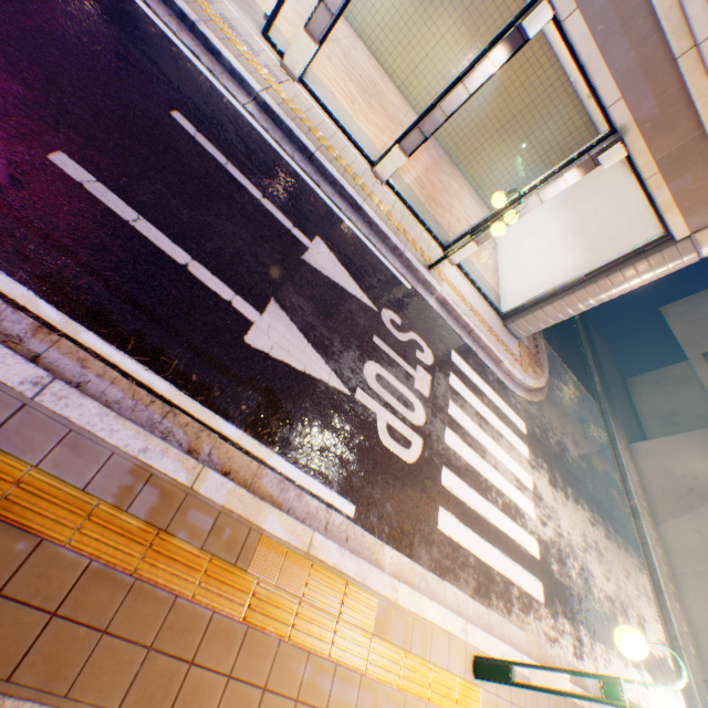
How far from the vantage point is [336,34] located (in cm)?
1130

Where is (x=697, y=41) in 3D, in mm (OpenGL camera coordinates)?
(5674, 5162, -5848)

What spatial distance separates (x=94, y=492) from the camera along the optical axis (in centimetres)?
268

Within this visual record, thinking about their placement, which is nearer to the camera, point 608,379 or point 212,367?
point 212,367

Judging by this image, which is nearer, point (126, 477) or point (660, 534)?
point (126, 477)

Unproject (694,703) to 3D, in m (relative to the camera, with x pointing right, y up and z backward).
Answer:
(8.77, -9.00, -9.12)

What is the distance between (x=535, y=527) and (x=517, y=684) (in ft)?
13.1

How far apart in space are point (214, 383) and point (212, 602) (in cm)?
203

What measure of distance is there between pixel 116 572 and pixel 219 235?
12.9ft

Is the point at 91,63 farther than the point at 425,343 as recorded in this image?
No

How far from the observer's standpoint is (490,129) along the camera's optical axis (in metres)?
13.7

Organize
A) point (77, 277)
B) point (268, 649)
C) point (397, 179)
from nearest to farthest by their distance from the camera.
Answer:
point (268, 649), point (77, 277), point (397, 179)

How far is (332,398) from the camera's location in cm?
504

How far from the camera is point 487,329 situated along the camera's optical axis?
970 cm

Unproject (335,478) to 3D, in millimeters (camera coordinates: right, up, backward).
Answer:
(-233, -1586, -4512)

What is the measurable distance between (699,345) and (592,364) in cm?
426

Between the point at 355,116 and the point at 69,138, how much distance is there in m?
7.59

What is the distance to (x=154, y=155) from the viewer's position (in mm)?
4637

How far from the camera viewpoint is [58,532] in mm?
2453

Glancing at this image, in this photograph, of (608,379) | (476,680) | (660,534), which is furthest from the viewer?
(608,379)

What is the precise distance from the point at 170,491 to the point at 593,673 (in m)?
4.64

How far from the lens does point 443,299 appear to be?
28.5 ft

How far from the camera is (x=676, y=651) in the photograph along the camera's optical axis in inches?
389
